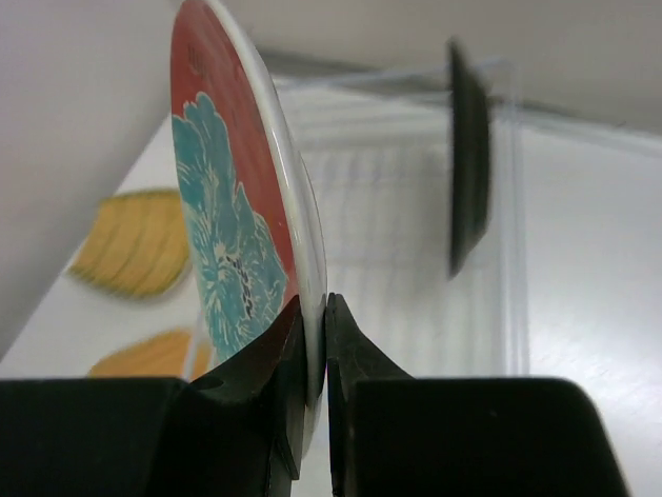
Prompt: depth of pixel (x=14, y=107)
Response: 572 mm

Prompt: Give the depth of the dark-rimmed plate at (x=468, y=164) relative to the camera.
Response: 304 mm

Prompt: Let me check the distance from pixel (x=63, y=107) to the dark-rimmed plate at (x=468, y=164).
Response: 618 mm

